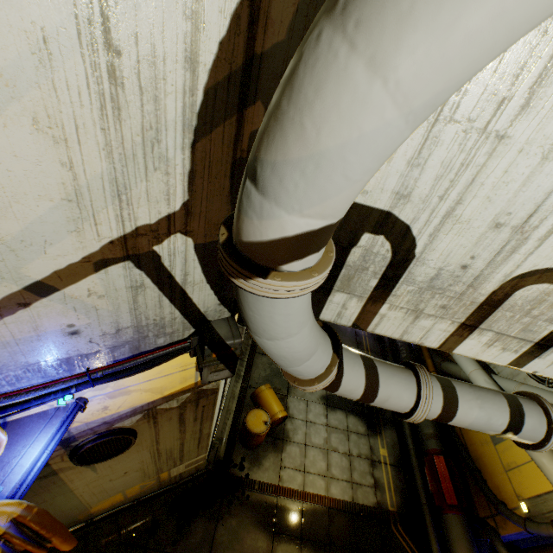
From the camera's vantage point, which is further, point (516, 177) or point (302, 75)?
point (516, 177)

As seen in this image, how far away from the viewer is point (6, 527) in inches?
93.6

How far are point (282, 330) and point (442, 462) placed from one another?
1025cm

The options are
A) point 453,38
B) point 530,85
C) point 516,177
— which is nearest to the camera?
point 453,38

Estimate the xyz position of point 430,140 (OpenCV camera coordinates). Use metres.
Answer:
(1.08, -0.95, 1.93)

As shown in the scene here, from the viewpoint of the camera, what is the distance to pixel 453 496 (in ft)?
26.3

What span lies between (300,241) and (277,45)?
1.39m

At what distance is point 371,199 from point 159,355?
9.06 feet

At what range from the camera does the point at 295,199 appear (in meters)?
1.07

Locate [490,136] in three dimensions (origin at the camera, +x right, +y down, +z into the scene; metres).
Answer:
(1.45, -0.95, 1.87)

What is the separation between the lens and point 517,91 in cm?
171

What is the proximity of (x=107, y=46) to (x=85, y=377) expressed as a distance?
2867 mm

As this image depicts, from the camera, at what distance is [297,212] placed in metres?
1.10

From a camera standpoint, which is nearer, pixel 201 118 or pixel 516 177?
pixel 201 118

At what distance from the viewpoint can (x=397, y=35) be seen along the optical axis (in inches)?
28.4

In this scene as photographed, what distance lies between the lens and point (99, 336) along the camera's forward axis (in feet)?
8.82

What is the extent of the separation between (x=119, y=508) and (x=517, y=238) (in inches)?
331

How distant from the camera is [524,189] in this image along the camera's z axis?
6.72 ft

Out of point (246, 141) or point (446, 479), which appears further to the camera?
point (446, 479)

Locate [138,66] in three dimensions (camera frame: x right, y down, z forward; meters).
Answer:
(-0.77, -1.18, 1.55)

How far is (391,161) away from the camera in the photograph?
204 centimetres

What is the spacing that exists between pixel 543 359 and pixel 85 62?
478cm

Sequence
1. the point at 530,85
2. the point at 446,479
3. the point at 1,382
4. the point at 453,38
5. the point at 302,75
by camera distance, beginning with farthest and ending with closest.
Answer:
the point at 446,479
the point at 1,382
the point at 530,85
the point at 302,75
the point at 453,38
